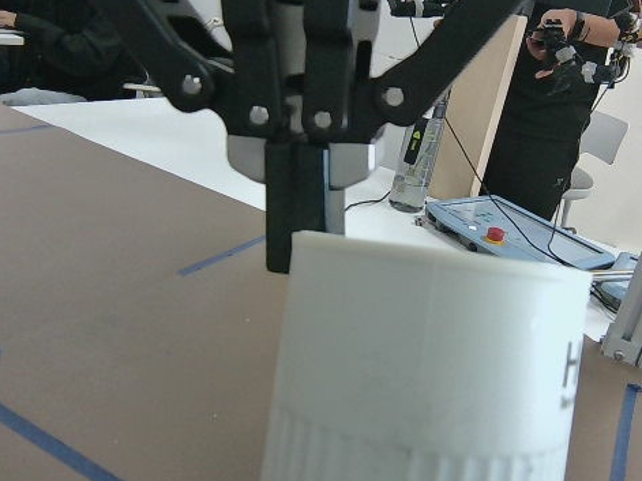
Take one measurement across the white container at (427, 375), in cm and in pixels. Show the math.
Real span ≈ 5.9 cm
Opposite edges: (275, 379), (570, 419)
Apparent span = sqrt((570 - 275)^2 + (419 - 379)^2) = 298 px
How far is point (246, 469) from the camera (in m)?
0.376
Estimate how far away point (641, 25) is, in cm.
121.6
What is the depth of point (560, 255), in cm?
106.9
